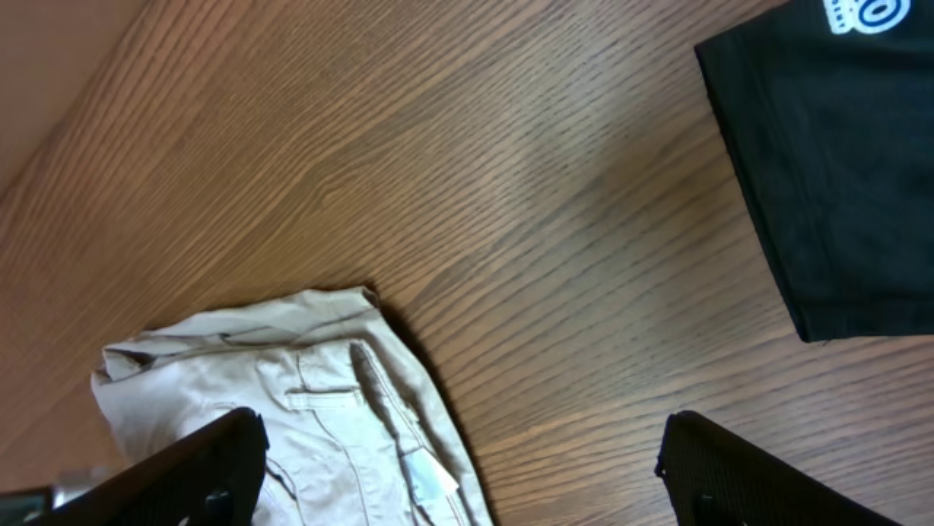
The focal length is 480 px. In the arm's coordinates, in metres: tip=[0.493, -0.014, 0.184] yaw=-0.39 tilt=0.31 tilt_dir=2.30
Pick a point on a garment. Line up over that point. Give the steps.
Garment: pixel (278, 402)
Spot straight below the gripper: (558, 229)
Gap right in the picture ≈ -0.181 m
Gap up in the picture ≈ -0.127 m
Picture right, in the arm's axes = (cos(yaw), sin(yaw)) = (cos(-0.39), sin(-0.39)) = (0.925, -0.380)
Picture up, in the arm's axes = (-sin(yaw), cos(yaw)) = (0.380, 0.925)
Move = gap right × picture right + gap up × picture up = -0.181 × (0.925, -0.380) + (-0.127) × (0.380, 0.925) = (-0.216, -0.049) m
New position = tip + move = (0.493, -0.014) + (-0.216, -0.049) = (0.277, -0.063) m
Distance to move = √((-0.216)² + (-0.049)²) = 0.221 m
Lined up before the move (within 0.02 m)? 0.221 ≥ 0.02, so no
